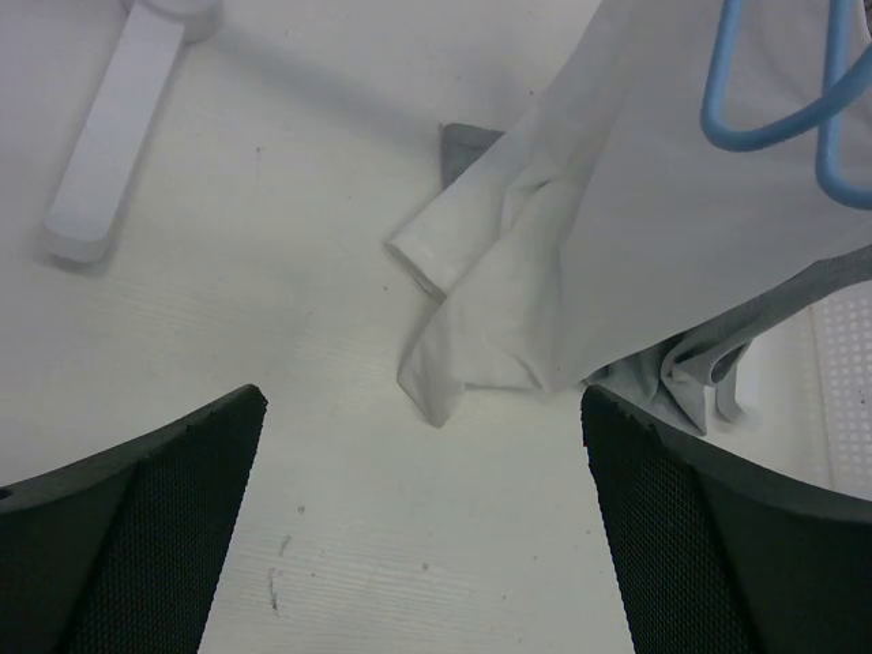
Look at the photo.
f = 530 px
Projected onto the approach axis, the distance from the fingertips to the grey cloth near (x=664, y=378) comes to 16.2 cm.
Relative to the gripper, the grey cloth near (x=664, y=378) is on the right.
